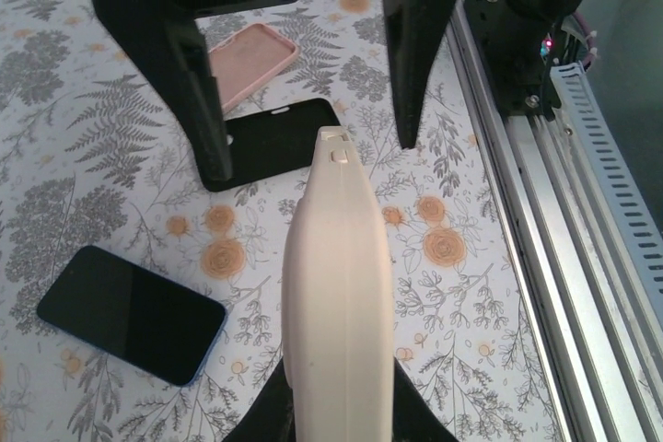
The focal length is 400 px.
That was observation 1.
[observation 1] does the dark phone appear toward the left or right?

left

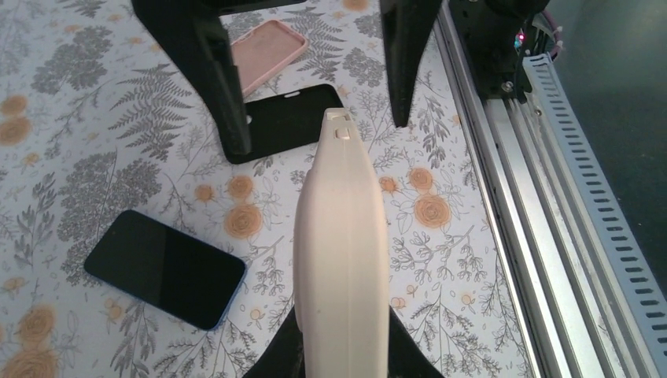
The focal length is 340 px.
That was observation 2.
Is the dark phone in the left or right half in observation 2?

left

